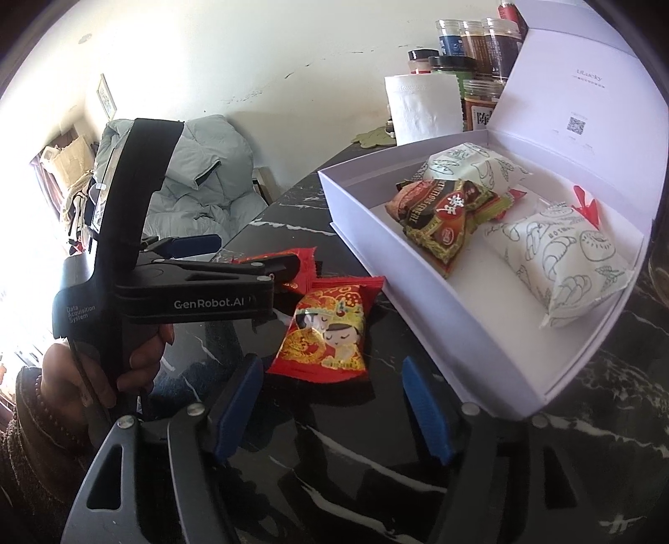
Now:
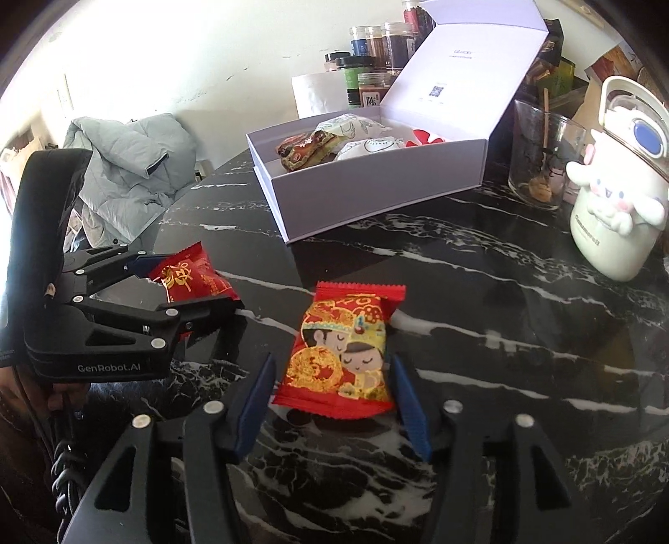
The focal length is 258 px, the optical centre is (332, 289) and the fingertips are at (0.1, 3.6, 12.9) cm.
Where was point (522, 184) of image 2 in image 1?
[658, 268]
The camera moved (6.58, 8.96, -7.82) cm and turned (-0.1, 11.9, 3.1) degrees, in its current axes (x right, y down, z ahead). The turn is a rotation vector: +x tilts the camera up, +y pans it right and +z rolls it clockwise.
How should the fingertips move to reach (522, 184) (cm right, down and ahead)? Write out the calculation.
Match in image 1: (658, 268)
Lens distortion: too large to triangulate
Estimated depth ≈ 20.8 cm
Right of the camera ≈ 20.9 cm
Down from the camera ≈ -11.6 cm
Offset = (right, down, depth) - fingertips = (20.9, -11.6, 20.8) - (0.1, 3.6, 12.9) = (20.8, -15.2, 7.9) cm
If I closed now, would that point be between the fingertips? no
